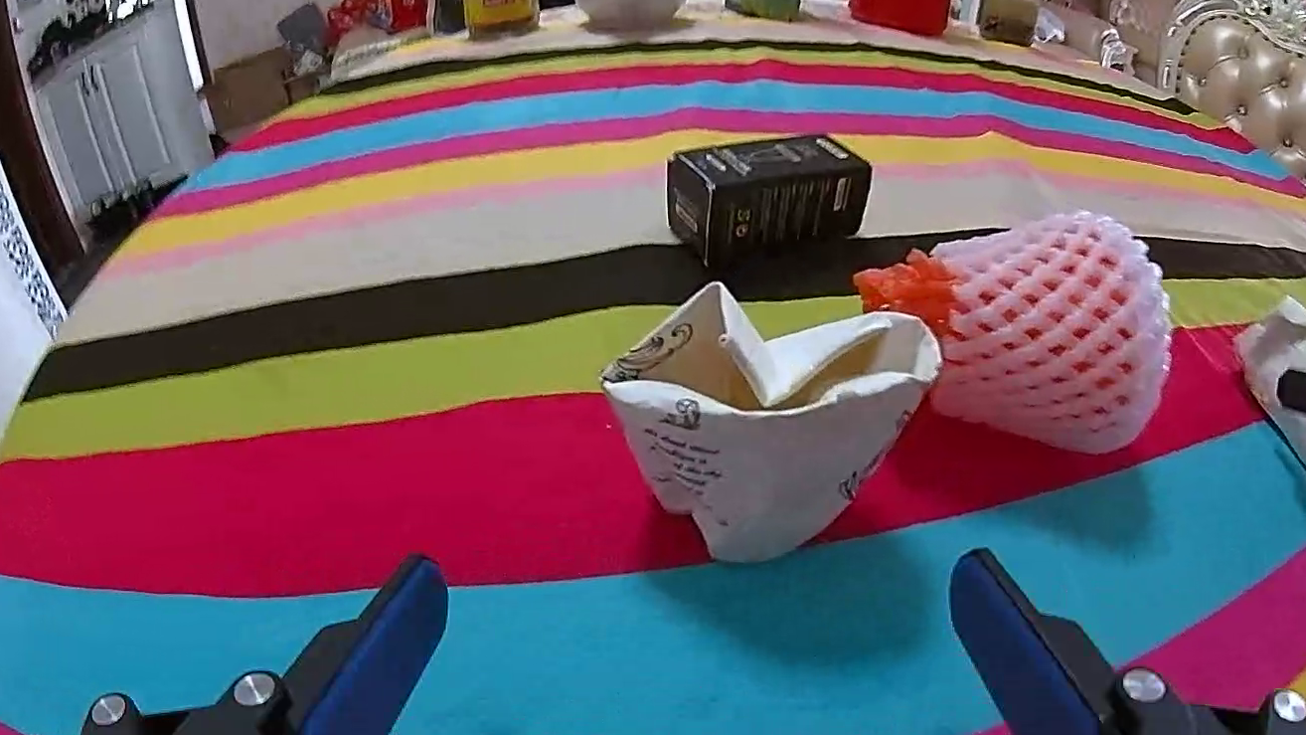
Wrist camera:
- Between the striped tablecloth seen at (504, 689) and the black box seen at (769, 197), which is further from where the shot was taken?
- Farther: the black box
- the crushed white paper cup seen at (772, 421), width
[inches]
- Approximately 2.8 in.
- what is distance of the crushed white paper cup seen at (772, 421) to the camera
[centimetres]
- Its depth is about 12.3 cm.
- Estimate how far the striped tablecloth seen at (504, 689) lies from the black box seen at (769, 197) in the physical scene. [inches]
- They're about 8.1 in apart.
